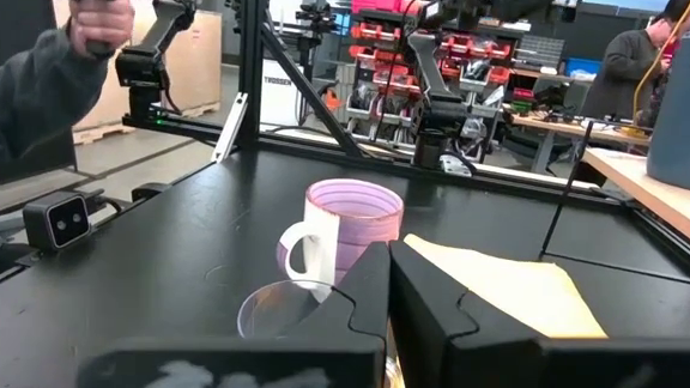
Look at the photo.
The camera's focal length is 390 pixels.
(1) distance from camera to the mug?
Solution: roughly 0.31 m
(2) need distance the surface at (582,46) to the surface at (382,169)
Solution: roughly 4.00 m
